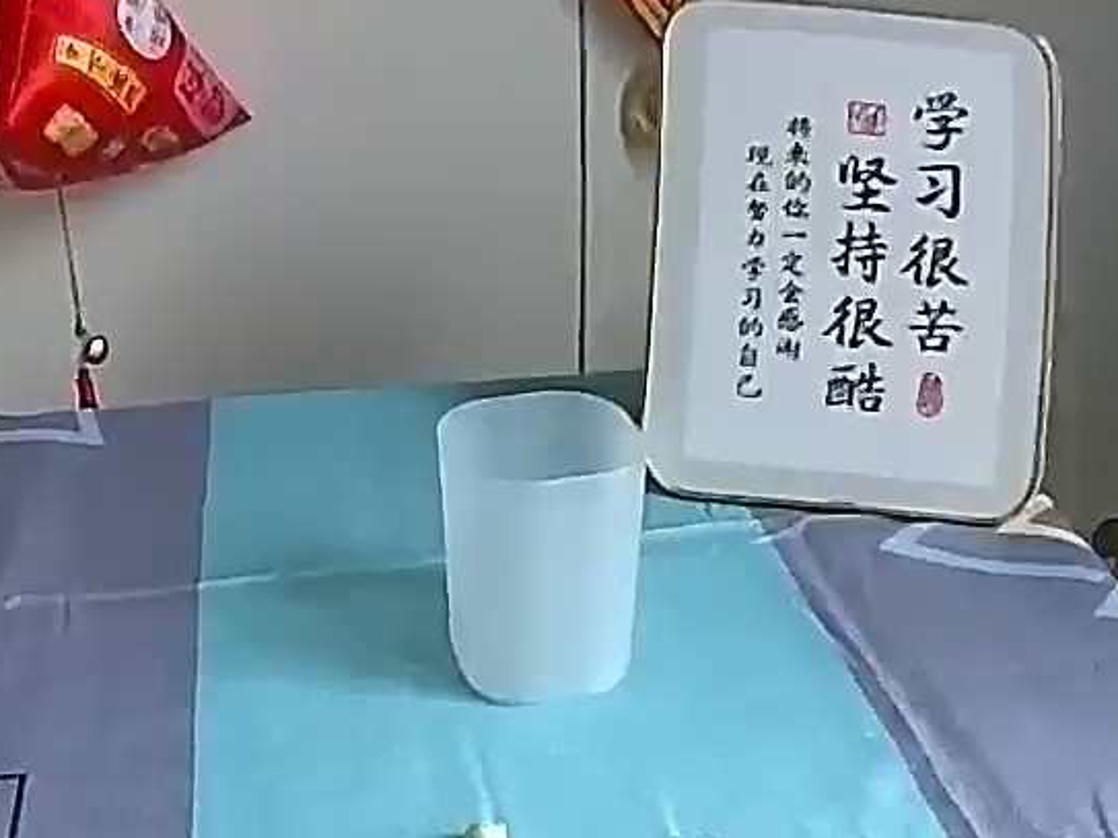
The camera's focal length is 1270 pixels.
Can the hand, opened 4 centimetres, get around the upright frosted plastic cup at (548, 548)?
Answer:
no
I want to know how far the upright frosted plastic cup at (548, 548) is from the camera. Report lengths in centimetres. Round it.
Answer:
43 centimetres
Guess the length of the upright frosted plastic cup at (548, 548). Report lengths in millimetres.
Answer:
113 millimetres
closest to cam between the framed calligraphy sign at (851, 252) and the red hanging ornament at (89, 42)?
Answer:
the framed calligraphy sign
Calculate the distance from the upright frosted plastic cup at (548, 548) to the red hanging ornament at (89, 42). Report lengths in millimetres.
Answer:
439 millimetres
